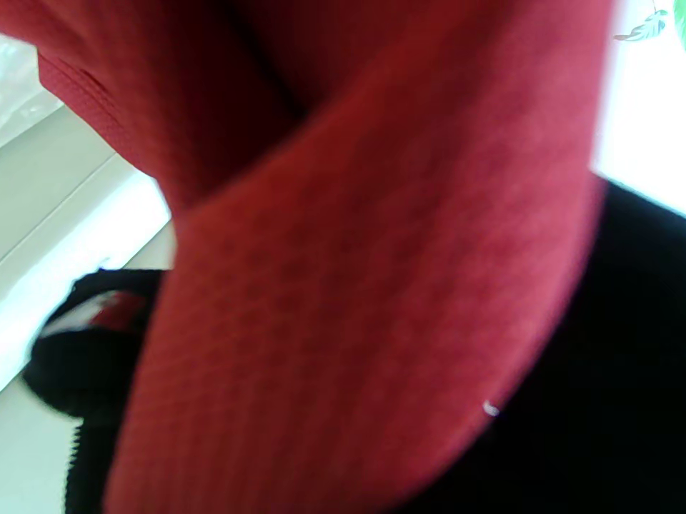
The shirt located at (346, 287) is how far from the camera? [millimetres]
50 millimetres
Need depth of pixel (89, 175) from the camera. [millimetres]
358 millimetres
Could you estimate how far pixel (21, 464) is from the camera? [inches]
12.7 inches
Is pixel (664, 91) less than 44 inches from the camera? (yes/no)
yes
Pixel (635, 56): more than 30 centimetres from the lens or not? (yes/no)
yes
